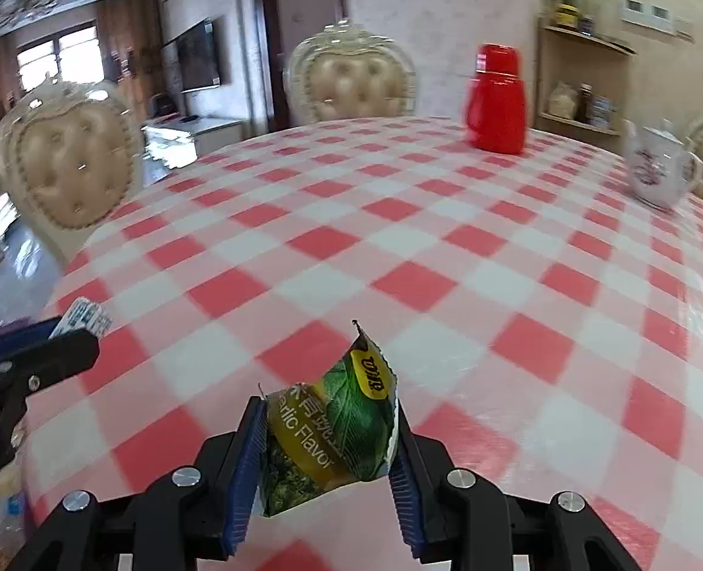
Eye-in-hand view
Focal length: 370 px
[request] Which one is more distant from the lens: the crumpled green packet located at x=331, y=433 or pixel x=454, y=505?
[reply] crumpled green packet located at x=331, y=433
[request] Depth order question: does pixel x=535, y=191 come after pixel x=47, y=340 going away from the camera?
[reply] yes
[request] Along the viewing direction, how far away is pixel x=475, y=219, in meters? Digits only.
[reply] 0.412
[request] In the actual world, the crumpled green packet located at x=331, y=433 is how far from pixel x=71, y=365, in meters? Digits only.
[reply] 0.106
[request] how far apart pixel x=475, y=219 and pixel x=22, y=187
Use meters. Digits only.
[reply] 1.061
